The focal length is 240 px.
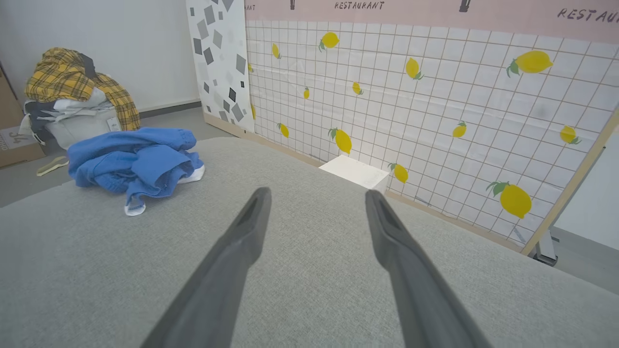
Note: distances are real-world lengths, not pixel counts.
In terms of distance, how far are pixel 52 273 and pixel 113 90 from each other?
135.5cm

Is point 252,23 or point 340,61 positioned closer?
point 340,61

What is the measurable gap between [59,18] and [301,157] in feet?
5.08

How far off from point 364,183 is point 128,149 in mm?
654

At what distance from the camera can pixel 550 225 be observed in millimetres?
627

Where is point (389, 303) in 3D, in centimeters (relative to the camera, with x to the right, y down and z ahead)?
(7.3, 12.1, 22.0)

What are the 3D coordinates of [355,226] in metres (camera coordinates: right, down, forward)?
(0.059, 0.069, 0.311)

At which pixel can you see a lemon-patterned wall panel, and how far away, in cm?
(435, 97), 70.3 cm

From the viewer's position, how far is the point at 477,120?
2.152ft

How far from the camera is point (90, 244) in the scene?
10.62 inches

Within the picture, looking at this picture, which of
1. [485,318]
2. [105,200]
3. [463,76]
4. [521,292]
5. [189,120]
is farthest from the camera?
[189,120]

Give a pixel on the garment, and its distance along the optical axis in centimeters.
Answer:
[133, 162], 35.4 centimeters

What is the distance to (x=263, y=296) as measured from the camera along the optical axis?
0.22 meters

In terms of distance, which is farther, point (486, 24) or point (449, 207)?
point (449, 207)

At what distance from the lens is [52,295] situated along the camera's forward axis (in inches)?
8.53

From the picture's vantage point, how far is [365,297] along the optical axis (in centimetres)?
22.4

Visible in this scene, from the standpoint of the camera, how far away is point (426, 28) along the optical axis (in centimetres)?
65.5

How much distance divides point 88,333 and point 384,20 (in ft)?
2.93

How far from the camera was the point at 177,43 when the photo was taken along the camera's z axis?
67.96 inches
